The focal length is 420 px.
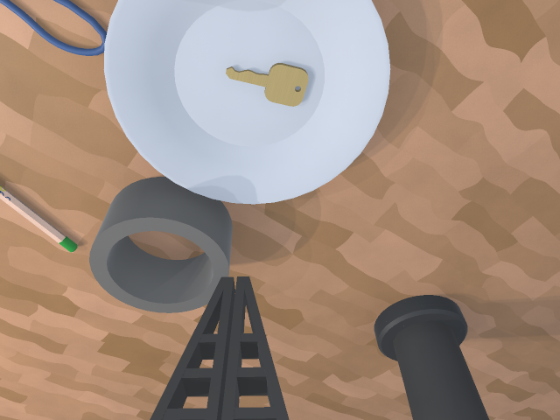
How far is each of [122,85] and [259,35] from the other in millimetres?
87

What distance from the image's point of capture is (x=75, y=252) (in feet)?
1.184

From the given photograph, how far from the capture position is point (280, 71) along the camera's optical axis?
26.2 centimetres

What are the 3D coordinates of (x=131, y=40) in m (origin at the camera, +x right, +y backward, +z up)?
(-0.083, -0.238, 0.095)

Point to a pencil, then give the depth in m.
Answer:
[37, 220], 0.329 m

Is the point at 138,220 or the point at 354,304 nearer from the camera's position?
the point at 138,220

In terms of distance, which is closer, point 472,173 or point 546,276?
point 472,173

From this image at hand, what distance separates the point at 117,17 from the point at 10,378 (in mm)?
442

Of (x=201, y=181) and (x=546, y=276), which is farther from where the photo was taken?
(x=546, y=276)

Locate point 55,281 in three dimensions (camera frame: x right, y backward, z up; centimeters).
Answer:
(-20.2, -38.2, -6.4)

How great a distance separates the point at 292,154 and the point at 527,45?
0.533 feet

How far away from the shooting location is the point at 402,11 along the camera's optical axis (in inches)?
9.84

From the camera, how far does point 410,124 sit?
0.297 meters

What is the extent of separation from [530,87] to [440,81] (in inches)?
2.45

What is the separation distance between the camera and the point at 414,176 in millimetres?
324

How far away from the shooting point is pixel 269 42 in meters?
0.254

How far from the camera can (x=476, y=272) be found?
1.295 ft

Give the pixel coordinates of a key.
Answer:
(276, 82)

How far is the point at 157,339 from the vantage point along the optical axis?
0.441 metres

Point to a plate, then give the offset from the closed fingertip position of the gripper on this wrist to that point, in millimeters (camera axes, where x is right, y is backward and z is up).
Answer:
(237, 118), offset (-14, -142, 86)
